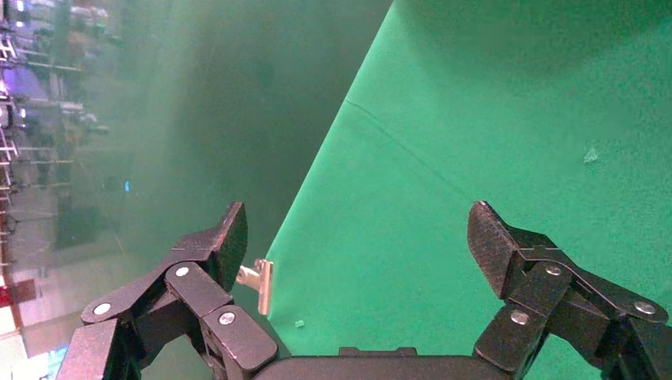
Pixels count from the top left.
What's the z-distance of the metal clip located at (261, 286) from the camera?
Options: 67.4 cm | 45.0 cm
45.0 cm
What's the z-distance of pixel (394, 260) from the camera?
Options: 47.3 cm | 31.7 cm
31.7 cm
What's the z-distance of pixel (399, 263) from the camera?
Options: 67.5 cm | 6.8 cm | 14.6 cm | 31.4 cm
31.4 cm
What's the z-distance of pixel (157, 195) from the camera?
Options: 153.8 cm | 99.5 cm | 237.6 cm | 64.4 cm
64.4 cm
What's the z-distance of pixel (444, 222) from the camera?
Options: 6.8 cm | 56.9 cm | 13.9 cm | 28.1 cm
28.1 cm
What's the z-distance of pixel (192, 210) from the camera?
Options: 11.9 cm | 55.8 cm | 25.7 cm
55.8 cm
